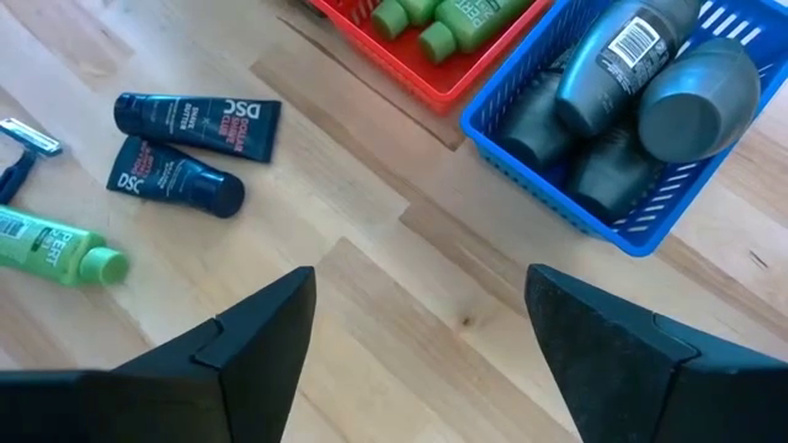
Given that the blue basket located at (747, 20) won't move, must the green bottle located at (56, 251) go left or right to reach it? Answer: Right.
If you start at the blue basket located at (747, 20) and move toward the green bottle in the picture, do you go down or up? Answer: Down.
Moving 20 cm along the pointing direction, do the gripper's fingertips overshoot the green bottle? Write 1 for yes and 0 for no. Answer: 1
